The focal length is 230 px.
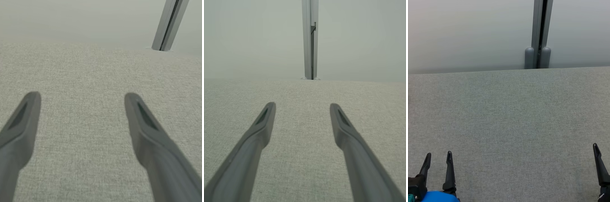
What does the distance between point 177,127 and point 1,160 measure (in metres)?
0.204

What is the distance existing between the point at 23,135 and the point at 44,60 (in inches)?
10.18

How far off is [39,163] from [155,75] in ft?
0.693

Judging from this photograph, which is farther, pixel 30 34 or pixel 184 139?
pixel 30 34

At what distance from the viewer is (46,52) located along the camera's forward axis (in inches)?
13.59

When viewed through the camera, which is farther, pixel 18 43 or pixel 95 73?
pixel 18 43

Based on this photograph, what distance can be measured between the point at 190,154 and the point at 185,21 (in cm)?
57.5

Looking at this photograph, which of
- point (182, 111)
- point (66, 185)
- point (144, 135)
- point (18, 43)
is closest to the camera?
point (144, 135)

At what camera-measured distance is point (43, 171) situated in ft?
0.594

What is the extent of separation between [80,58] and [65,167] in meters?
0.198

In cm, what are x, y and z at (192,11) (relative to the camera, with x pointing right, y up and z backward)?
(27.3, 26.7, -65.9)

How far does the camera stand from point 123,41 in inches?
27.76

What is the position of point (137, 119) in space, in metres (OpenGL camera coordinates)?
(0.014, -0.007, -0.086)

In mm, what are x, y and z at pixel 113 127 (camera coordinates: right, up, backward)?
(13, -27, -227)

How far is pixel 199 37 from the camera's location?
2.337ft

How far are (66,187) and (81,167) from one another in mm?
21

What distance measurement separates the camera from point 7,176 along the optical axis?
0.069 metres

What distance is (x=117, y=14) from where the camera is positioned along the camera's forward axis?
2.143 ft

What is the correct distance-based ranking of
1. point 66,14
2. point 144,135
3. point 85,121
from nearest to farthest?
point 144,135, point 85,121, point 66,14

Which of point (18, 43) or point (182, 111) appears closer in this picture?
point (182, 111)

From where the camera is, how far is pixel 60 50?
364 mm

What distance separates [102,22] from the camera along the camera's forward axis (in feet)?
2.178

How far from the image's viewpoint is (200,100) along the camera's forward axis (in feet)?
0.946
